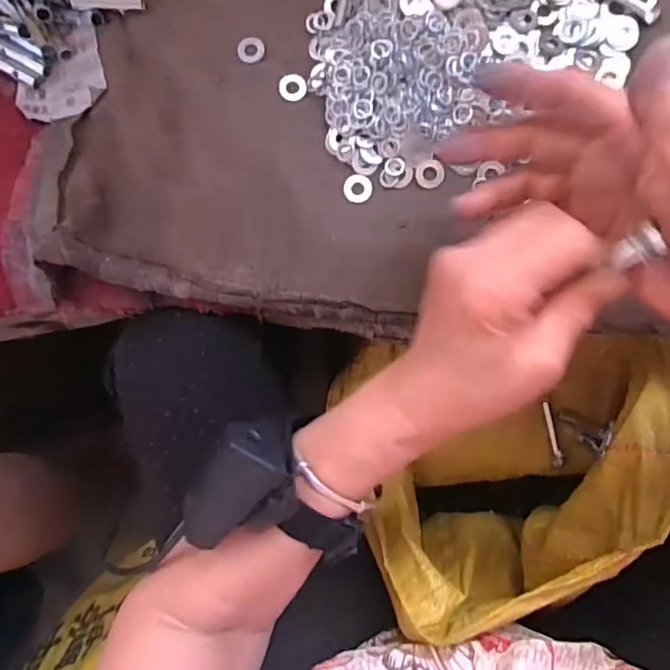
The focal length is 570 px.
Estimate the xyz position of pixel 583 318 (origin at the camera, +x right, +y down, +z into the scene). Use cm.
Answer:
(11.5, -0.7, 26.2)

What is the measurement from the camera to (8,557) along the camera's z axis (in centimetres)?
48.9

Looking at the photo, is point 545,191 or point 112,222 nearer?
point 545,191

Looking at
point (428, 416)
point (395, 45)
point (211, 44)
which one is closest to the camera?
point (428, 416)

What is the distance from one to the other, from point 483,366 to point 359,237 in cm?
12.9

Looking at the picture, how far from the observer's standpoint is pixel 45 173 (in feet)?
1.205

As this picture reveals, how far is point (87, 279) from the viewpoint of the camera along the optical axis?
356 mm

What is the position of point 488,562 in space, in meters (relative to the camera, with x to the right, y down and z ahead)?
(0.130, 0.193, 0.482)

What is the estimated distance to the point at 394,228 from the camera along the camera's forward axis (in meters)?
0.345

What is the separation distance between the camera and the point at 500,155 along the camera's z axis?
278 mm

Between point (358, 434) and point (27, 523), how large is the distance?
0.367 m

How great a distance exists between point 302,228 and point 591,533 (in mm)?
288

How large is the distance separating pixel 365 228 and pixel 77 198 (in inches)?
7.09

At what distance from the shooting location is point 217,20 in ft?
1.180

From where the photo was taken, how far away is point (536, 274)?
9.36 inches

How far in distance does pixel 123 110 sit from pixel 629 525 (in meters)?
0.423

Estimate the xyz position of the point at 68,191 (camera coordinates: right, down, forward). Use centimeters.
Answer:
(-16.8, -9.0, 35.8)

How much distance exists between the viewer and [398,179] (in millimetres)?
346

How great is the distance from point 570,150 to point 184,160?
22.3cm

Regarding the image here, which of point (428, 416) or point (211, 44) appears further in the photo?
point (211, 44)

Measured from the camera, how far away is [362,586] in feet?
1.370

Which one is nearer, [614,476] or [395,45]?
[395,45]

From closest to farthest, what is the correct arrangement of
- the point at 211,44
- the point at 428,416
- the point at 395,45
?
1. the point at 428,416
2. the point at 395,45
3. the point at 211,44
